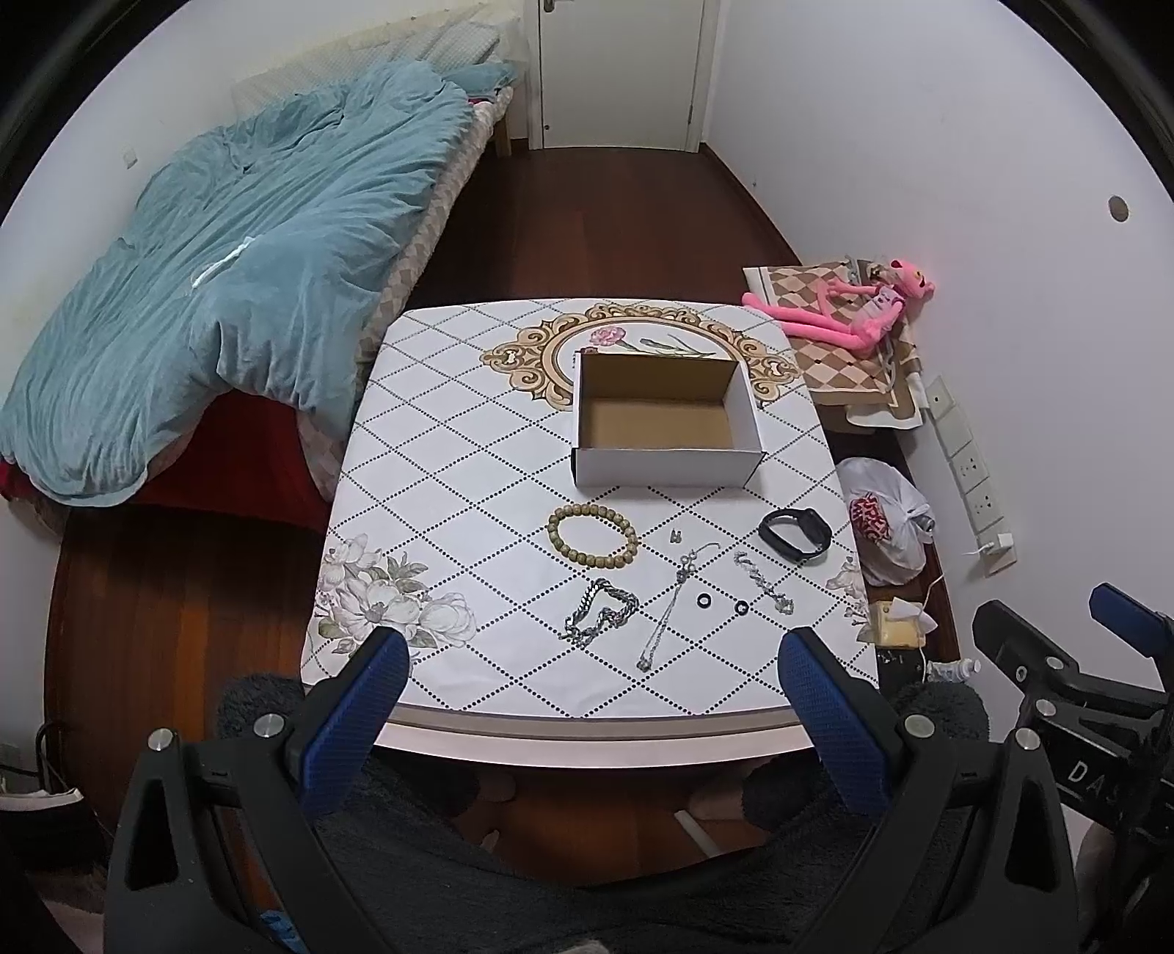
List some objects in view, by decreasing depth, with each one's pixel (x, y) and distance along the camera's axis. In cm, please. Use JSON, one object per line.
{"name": "pink panther plush toy", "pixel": [902, 281], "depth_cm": 73.7}
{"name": "white plastic bag", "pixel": [892, 521], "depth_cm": 73.2}
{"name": "white cardboard box", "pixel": [640, 420], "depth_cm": 49.4}
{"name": "black smart band", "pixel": [809, 522], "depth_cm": 43.5}
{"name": "wooden bead bracelet", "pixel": [618, 560], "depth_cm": 41.5}
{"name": "silver necklace", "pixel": [607, 618], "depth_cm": 39.5}

